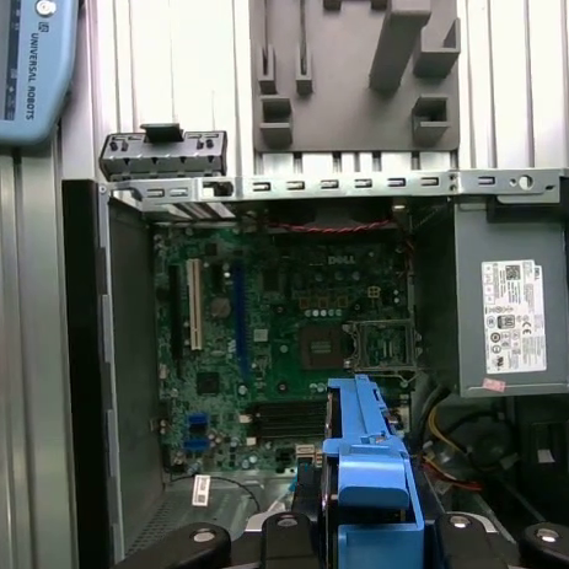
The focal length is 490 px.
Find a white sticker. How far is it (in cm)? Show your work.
Pixel: (513, 283)
Edges: (511, 260), (516, 372)
Size in pixels = sqrt((516 - 511)^2 + (372 - 260)^2) = 112 px
Physical size ≈ 7.8 cm
Distance from the camera = focal length * physical size / size in pixels = 490 * 7.8 / 112 = 34.1 cm
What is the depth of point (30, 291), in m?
0.48
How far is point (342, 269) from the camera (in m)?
0.47
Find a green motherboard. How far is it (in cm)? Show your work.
Pixel: (267, 313)
Edges: (159, 349), (414, 349)
Size in pixels = 414 - 159 = 255 px
Physical size ≈ 24.4 cm
Distance from the camera = focal length * physical size / size in pixels = 490 * 24.4 / 255 = 46.9 cm
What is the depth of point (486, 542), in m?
0.10
